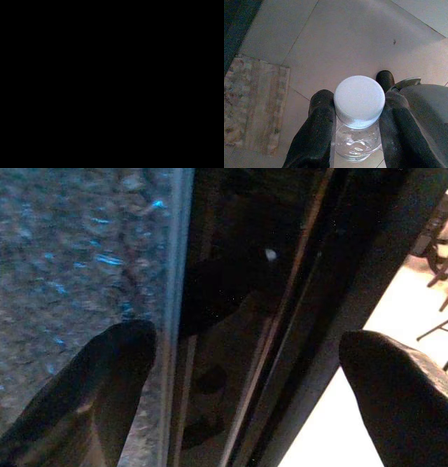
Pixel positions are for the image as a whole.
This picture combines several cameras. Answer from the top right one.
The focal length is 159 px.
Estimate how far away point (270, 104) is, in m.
0.710
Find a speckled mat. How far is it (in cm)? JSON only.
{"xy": [251, 105], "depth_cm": 72.2}
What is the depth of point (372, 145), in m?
0.126
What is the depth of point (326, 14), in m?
0.633
